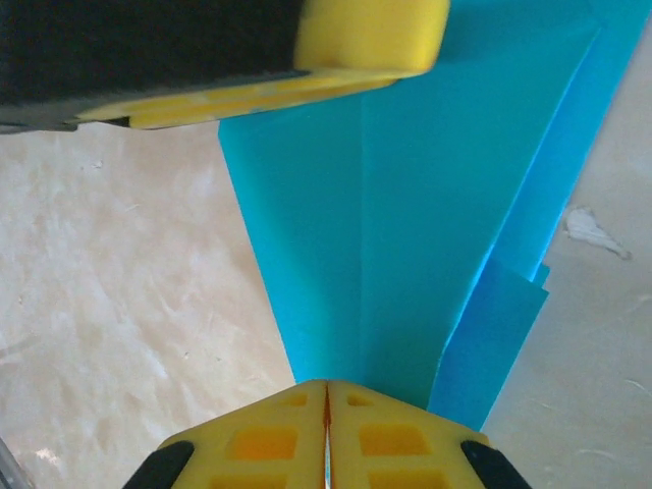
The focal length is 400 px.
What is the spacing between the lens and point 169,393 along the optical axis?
14.5 centimetres

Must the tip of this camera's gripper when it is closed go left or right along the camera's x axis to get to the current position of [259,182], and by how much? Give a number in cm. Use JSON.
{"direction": "left", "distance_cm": 2.0}

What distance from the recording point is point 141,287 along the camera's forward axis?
156mm

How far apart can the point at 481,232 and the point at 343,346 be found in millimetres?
43

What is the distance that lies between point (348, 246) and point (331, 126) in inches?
1.19

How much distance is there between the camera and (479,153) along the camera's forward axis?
0.08 metres

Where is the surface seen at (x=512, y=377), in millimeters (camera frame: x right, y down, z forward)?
(38, 26, 82)

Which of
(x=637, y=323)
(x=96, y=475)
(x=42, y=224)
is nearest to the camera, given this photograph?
(x=637, y=323)

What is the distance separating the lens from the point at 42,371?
0.21 metres

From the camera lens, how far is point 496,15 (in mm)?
78

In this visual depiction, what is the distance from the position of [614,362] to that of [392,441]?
0.04m

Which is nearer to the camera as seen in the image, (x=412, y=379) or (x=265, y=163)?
(x=412, y=379)

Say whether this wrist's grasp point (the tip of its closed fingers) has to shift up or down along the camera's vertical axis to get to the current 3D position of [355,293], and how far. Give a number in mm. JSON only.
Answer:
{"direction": "up", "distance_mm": 24}

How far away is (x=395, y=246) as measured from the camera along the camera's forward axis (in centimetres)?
9.2

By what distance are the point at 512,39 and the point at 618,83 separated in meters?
0.02

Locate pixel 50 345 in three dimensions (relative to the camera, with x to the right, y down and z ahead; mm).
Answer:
(-139, 49, 201)

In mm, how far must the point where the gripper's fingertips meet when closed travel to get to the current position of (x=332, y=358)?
11

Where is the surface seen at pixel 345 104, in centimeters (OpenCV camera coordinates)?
(0.5, -3.5, 9.8)

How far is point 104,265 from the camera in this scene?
0.561ft

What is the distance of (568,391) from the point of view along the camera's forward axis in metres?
0.08

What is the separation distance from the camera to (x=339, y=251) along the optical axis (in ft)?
0.33

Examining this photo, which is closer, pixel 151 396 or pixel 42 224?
pixel 151 396

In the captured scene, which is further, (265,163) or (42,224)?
(42,224)

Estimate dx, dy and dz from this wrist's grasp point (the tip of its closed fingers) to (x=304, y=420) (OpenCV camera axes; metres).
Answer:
(-0.005, -0.005, -0.022)

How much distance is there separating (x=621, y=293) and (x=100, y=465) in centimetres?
20.3

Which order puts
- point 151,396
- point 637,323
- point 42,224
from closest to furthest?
point 637,323
point 151,396
point 42,224
